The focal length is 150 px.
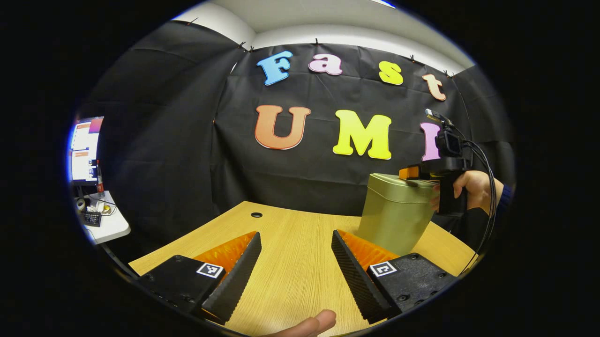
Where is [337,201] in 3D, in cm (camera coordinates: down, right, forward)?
(17.2, 20.7, 77.0)

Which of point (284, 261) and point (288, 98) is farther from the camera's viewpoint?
point (288, 98)

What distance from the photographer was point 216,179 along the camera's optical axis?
0.804m

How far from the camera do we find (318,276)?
292 millimetres

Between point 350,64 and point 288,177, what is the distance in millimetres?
959

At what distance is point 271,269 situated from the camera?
304 millimetres

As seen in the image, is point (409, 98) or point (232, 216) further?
point (409, 98)

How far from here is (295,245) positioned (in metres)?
0.429

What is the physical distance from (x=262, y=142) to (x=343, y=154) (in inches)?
17.37

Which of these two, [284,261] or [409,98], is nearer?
[284,261]

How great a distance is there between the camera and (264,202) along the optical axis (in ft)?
2.623

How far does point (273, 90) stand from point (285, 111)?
0.187 meters

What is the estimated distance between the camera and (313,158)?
77.3cm

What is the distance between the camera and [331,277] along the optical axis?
0.287 metres

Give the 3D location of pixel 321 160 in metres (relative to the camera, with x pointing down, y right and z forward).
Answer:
(-0.074, 0.117, 0.771)

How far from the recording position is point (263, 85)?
30.22 inches

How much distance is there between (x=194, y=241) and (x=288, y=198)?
530 millimetres

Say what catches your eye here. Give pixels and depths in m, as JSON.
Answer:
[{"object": "wooden counter", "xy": [290, 262], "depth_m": 0.343}, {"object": "green garbage bin", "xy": [396, 217], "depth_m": 0.287}]
